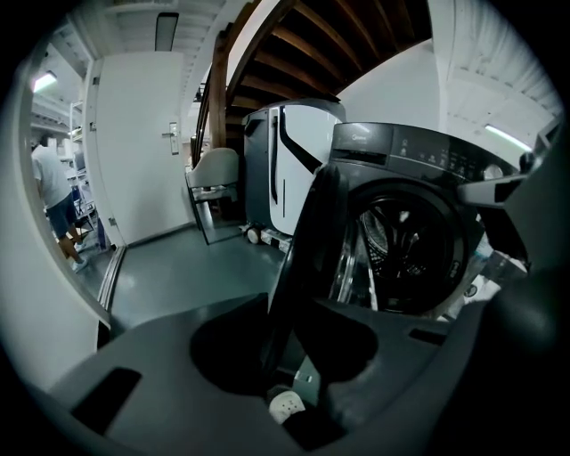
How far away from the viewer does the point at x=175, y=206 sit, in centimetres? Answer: roughly 124.0 centimetres
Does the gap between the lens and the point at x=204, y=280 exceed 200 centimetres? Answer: no
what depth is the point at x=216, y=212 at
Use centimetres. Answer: roughly 178.8 centimetres
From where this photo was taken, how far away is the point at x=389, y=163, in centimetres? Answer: roughly 29.0 centimetres
